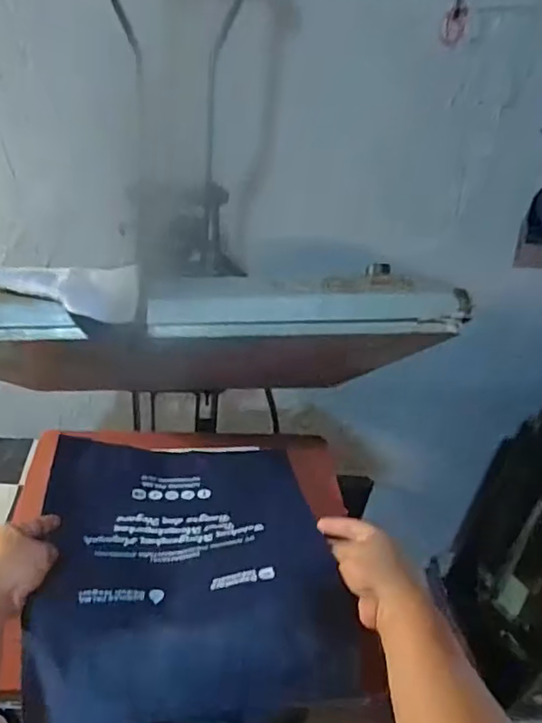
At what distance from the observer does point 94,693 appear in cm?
42.6

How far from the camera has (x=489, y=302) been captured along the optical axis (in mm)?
1078

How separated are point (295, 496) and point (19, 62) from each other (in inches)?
25.88

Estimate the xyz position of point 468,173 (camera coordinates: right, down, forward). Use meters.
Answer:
(0.262, -0.228, 0.947)

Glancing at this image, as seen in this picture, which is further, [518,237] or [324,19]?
[518,237]

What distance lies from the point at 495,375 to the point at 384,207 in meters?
0.410

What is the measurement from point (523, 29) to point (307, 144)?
0.270 m

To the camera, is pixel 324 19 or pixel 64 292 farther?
pixel 324 19

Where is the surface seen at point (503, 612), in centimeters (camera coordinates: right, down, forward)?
(39.8, 43.9, 95.1)

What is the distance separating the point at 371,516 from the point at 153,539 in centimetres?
77.4

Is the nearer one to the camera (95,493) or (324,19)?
(95,493)

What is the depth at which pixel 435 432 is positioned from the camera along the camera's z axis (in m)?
1.196

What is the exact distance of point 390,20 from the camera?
0.862 meters

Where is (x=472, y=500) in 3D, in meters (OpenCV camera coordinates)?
(0.424, 0.317, 1.240)

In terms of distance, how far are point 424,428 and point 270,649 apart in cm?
78.8

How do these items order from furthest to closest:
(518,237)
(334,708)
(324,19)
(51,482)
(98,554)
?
(518,237), (324,19), (51,482), (98,554), (334,708)

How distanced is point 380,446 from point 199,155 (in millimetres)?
647

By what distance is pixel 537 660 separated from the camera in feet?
2.932

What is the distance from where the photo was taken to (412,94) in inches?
35.63

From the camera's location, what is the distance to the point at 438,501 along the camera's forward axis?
1.244m

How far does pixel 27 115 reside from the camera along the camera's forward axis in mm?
855

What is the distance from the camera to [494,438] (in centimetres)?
118.2

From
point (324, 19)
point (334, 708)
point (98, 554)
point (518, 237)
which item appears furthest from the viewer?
point (518, 237)
